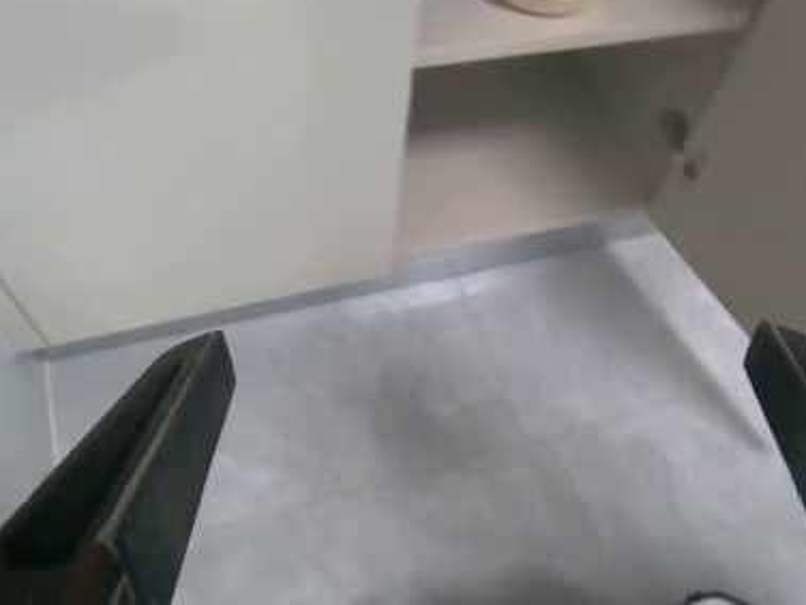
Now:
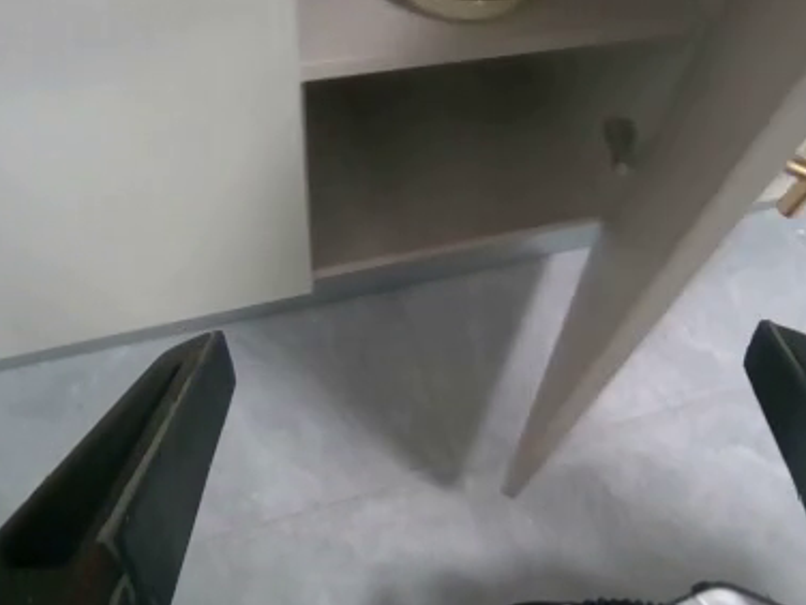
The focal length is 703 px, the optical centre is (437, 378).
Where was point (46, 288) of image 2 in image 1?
[162, 264]
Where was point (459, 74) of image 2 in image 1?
[516, 73]
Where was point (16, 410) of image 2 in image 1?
[112, 388]
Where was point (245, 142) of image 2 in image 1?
[357, 125]
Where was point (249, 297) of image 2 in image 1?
[335, 278]
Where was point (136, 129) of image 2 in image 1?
[268, 111]
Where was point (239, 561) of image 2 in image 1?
[327, 527]
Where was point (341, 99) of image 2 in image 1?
hidden
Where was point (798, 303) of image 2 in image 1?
out of view
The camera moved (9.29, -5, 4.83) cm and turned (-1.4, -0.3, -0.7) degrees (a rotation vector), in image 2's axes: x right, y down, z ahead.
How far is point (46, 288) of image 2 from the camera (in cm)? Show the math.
In image 1: (162, 264)
Lens distortion: small
With the camera's turn undone = (162, 264) rotated by (1.4, 0.3, 0.7) degrees = (167, 243)
Parallax in x = 167 - 46 = 121 px
Pixels from centre = 167 - 437 = -270 px
Depth = (focal length * move right - pixels from centre * move ahead) / parallax = (703 * 9.29 - (-270) * 4.83) / 121 = (6530.87 - (-1304.1)) / 121 = 7834.97 / 121 = 64.8 cm
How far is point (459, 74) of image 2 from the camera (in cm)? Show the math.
In image 1: (516, 73)
Lens distortion: small
With the camera's turn undone = (516, 73) rotated by (1.4, 0.3, 0.7) degrees = (524, 53)
Parallax in x = 524 - 459 = 65 px
Pixels from centre = 524 - 437 = 87 px
Depth = (focal length * move right - pixels from centre * move ahead) / parallax = (703 * 9.29 - 87 * 4.83) / 65 = (6530.87 - 420.21) / 65 = 6110.66 / 65 = 94.0 cm
